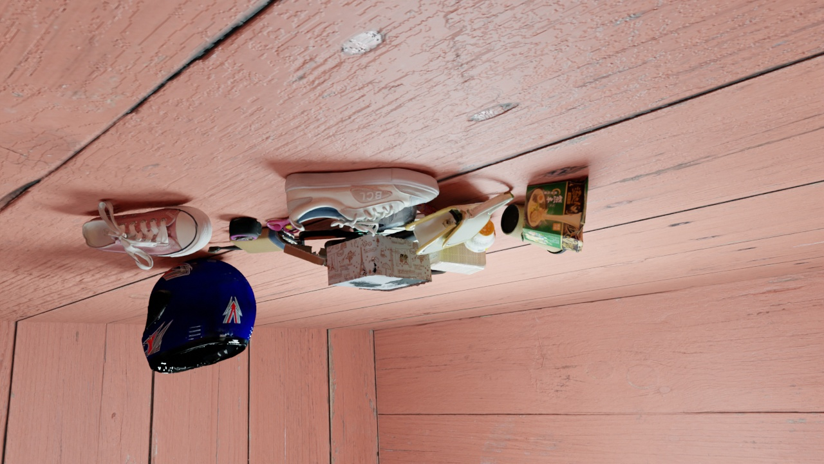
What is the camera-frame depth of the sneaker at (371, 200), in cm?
92.0
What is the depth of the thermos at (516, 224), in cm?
115.3
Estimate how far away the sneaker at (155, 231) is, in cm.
100.0
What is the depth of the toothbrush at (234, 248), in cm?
129.7
